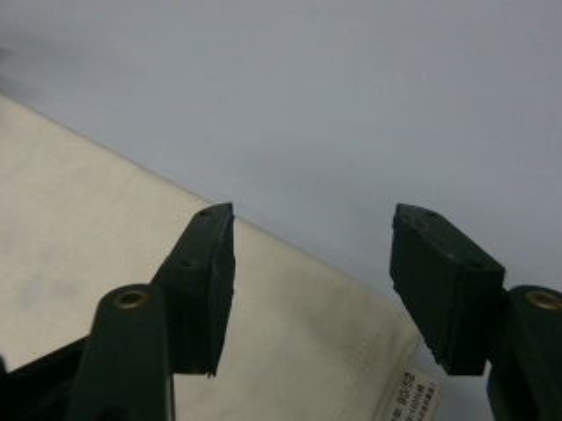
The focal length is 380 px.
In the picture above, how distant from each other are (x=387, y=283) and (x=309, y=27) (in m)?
0.15

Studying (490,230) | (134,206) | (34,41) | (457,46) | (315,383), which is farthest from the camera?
(34,41)

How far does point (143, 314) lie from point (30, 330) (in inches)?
4.12

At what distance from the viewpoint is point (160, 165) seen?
0.17m

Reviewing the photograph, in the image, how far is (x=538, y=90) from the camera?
0.16 meters

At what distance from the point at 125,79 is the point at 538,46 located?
20.6 centimetres

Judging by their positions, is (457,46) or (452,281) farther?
(457,46)

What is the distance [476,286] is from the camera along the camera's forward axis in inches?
2.71

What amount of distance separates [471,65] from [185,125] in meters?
0.14

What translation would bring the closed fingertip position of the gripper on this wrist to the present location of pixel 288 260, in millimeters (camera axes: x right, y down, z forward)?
(-6, 12, 25)

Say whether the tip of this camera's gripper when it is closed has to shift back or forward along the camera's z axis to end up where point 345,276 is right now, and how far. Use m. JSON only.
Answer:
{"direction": "forward", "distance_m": 0.019}

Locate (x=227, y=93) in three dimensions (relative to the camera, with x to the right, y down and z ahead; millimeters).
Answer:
(-27, -58, 189)

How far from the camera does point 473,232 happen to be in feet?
0.45

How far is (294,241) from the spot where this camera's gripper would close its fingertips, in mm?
33

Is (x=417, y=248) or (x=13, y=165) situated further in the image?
(x=13, y=165)

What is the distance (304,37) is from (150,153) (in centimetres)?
10.1

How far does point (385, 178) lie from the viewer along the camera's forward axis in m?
0.15

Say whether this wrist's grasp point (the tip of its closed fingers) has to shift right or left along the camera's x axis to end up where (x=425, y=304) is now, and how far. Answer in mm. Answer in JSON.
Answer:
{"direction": "right", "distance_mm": 22}

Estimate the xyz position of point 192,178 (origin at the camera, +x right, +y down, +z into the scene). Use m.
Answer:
(-0.039, -0.014, 0.166)

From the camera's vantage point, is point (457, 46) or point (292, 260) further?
point (457, 46)

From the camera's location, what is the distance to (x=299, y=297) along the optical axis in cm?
12.9

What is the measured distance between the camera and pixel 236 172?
0.16 meters

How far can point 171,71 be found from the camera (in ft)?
0.67

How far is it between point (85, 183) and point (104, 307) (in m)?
0.12

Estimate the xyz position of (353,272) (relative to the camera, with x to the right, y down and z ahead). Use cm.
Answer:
(2.6, 2.2, 13.5)

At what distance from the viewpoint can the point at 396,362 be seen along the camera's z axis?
0.11 m

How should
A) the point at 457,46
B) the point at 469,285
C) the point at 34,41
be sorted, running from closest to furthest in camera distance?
the point at 469,285
the point at 457,46
the point at 34,41
